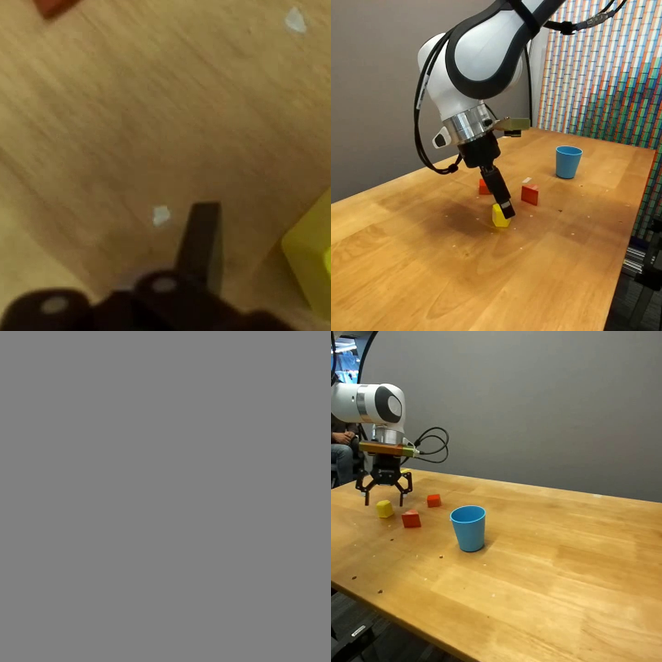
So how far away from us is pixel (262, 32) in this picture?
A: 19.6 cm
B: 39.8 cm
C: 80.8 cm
A: 19.6 cm

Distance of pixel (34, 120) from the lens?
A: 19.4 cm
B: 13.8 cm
A: 19.4 cm

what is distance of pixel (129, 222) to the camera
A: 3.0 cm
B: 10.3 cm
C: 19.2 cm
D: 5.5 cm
C: 19.2 cm

